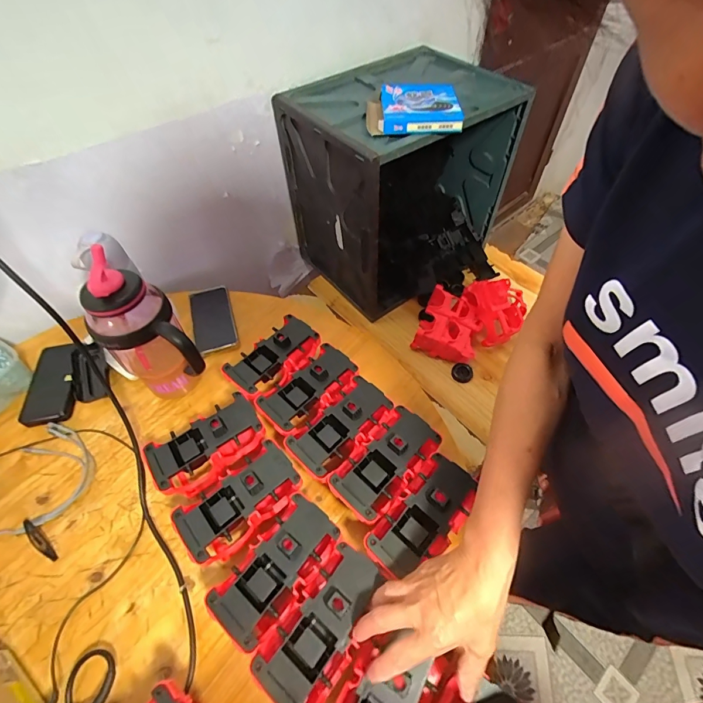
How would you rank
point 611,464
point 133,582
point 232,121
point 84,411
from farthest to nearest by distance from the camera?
point 232,121
point 84,411
point 133,582
point 611,464

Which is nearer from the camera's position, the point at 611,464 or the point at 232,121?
the point at 611,464

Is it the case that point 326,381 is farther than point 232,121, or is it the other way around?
point 232,121

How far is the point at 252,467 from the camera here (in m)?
0.492

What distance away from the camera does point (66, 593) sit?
0.492 metres

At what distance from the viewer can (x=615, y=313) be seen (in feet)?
0.784

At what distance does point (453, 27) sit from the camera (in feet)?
3.497

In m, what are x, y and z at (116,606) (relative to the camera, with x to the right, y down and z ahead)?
(-0.302, 0.327, 0.484)

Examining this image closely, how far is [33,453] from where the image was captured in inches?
23.66

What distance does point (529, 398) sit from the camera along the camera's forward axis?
36.0 centimetres

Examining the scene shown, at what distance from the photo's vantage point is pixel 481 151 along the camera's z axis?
93.8 centimetres

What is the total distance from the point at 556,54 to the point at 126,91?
164.6 centimetres

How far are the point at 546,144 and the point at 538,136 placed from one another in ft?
0.343

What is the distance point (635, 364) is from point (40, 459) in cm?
77.5

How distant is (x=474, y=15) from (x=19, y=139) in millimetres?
1204

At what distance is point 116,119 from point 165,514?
0.760 meters

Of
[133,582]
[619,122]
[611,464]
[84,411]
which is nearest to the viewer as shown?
[619,122]

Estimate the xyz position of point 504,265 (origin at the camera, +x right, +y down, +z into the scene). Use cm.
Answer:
(43.3, -24.3, 106.9)

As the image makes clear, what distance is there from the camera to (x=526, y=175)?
1939 mm

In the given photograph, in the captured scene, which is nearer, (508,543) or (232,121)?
(508,543)

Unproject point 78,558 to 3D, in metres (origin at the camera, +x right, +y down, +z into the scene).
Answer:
(-0.373, 0.283, 0.515)

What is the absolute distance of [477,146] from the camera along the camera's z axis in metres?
0.953

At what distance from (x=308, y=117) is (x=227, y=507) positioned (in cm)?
71.8
